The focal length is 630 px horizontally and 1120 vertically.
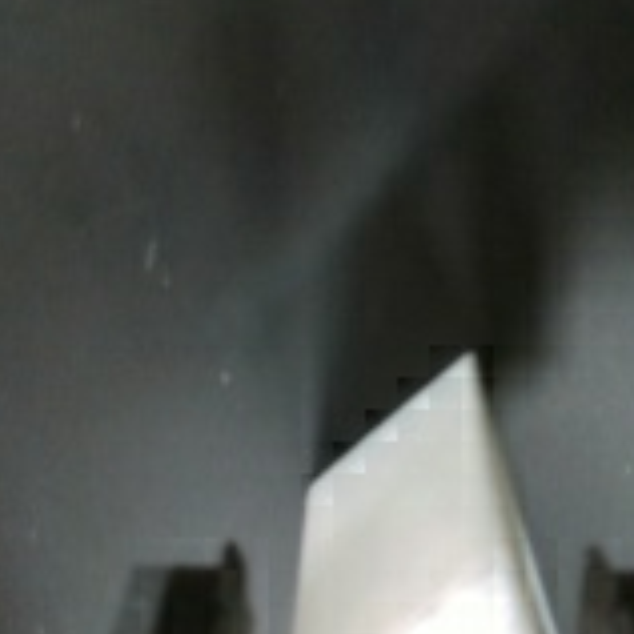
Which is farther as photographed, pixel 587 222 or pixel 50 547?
pixel 50 547

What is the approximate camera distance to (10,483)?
0.112 m

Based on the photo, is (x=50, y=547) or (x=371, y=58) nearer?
(x=371, y=58)

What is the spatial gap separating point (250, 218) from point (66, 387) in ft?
0.115

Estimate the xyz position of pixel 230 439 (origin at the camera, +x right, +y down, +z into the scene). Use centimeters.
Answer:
(-1.4, 1.1, 10.7)

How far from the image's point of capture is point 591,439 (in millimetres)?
101

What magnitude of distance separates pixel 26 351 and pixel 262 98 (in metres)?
0.045

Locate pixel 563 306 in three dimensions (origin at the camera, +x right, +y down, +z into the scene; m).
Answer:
(0.039, -0.001, 0.097)

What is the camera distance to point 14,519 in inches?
4.48

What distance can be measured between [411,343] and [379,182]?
1.6 centimetres

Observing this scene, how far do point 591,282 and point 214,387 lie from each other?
0.061m

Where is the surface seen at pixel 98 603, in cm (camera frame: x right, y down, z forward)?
(-3.8, 2.8, 11.7)

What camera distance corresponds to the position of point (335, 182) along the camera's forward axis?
95mm

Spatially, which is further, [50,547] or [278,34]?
[50,547]

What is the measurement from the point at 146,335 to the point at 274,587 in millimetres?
33

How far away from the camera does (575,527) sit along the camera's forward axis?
0.346ft

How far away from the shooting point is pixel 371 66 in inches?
3.56

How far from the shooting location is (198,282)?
10.1 centimetres

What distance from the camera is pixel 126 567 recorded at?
0.375 feet

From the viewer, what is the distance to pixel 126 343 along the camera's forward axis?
0.104 metres
